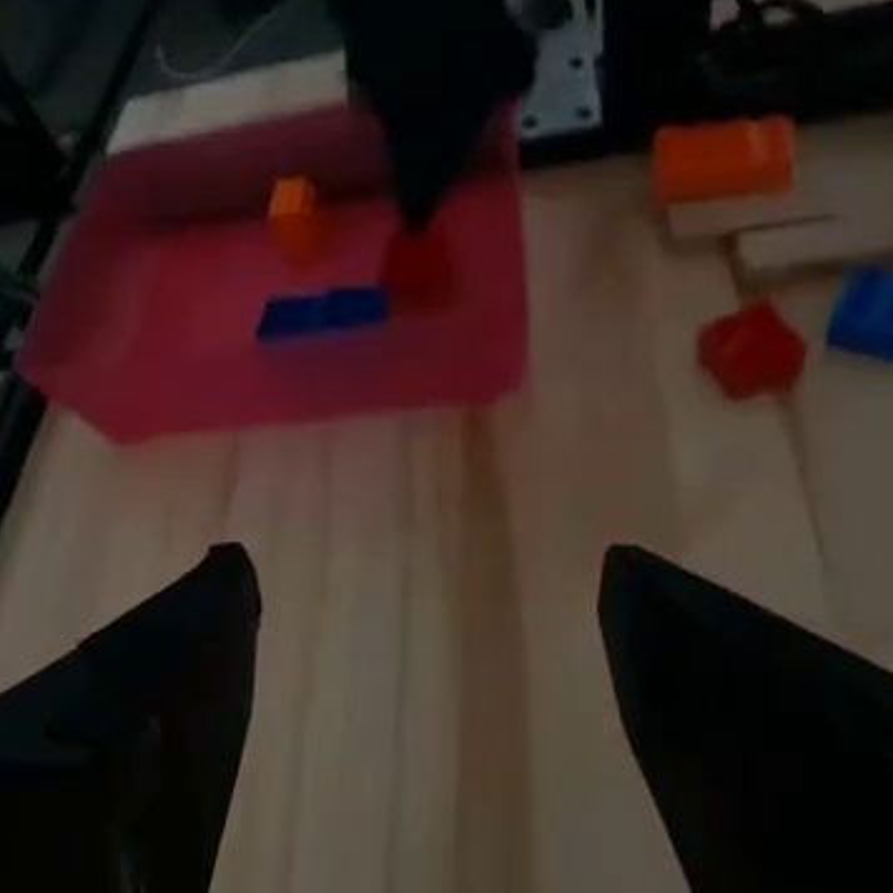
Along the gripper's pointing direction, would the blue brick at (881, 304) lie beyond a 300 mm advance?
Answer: no
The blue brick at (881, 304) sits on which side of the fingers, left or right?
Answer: right
